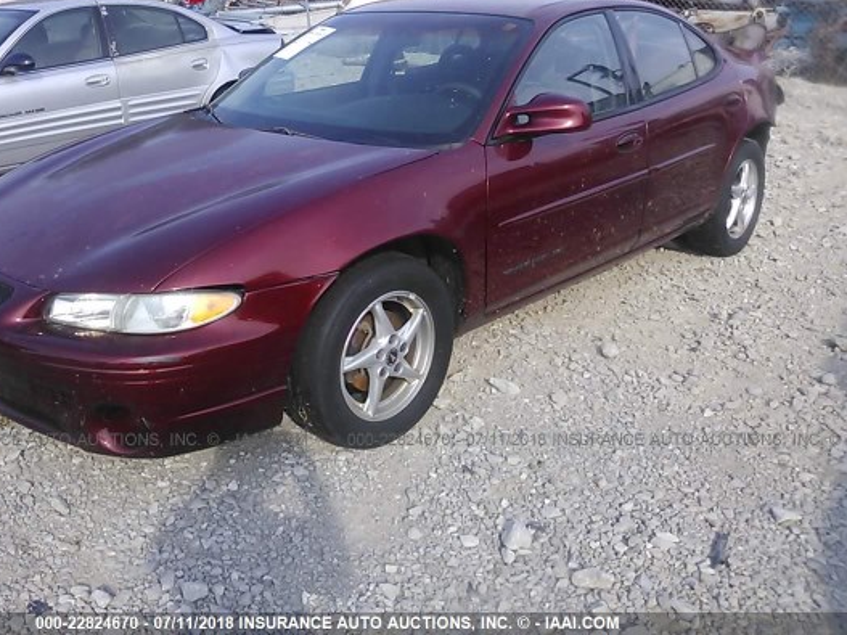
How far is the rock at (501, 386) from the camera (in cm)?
389.1
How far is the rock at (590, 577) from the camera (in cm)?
274.4
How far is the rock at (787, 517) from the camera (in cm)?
300.8
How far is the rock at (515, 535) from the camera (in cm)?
293.0
